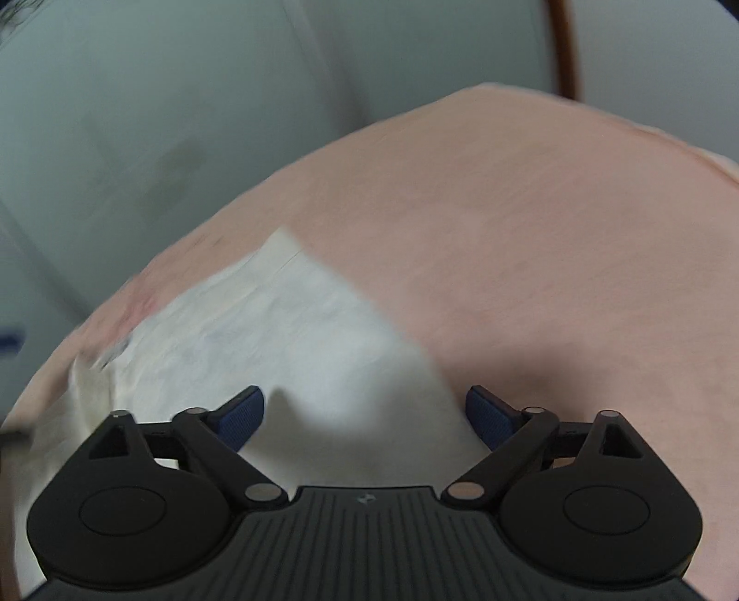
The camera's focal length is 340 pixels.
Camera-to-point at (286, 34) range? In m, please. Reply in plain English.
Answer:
Seen from the camera, the point at (286, 34) lies at a depth of 0.569 m.
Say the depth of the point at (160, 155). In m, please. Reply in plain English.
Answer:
Seen from the camera, the point at (160, 155) lies at a depth of 0.550 m.
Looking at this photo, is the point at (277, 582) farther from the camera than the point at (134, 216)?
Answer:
No
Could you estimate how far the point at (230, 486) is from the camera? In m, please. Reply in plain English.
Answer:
The distance from the camera to the point at (230, 486) is 0.059 m.
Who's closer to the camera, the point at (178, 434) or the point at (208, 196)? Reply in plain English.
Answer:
The nearer to the camera, of the point at (178, 434) and the point at (208, 196), is the point at (178, 434).
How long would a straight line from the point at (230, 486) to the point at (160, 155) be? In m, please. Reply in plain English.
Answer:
The real-world distance between the point at (230, 486) and the point at (160, 155) is approximately 0.733 m.
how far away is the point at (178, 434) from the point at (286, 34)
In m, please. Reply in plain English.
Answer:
A straight line from the point at (286, 34) to the point at (178, 434) would be 0.842 m long.
